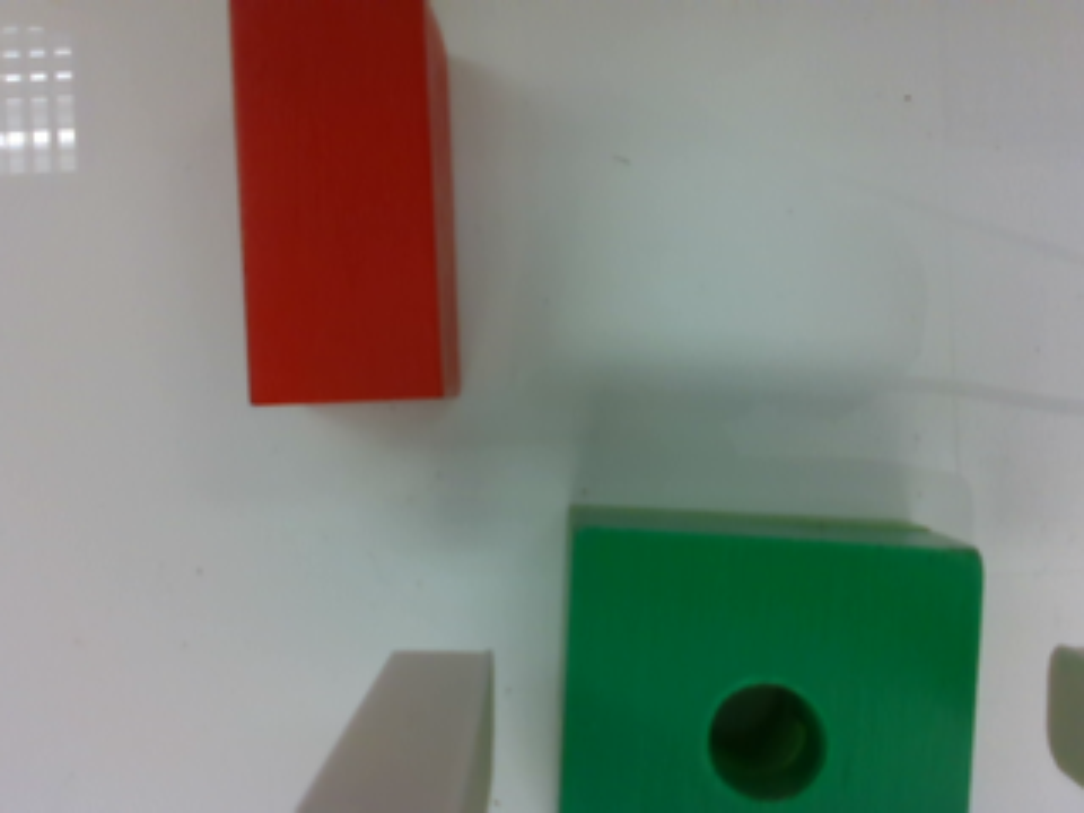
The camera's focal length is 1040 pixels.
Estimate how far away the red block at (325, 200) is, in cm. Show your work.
Actual size: about 3.2 cm
Edge pixels: (241, 204), (450, 196)
Size in the image = sqrt((450 - 241)^2 + (204 - 196)^2) = 209 px
Distance from the camera = focal length * actual size / size in the image = 1040 * 3.2 / 209 = 15.9 cm
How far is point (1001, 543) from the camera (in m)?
0.181
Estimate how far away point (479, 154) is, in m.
0.178
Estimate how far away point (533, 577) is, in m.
0.181
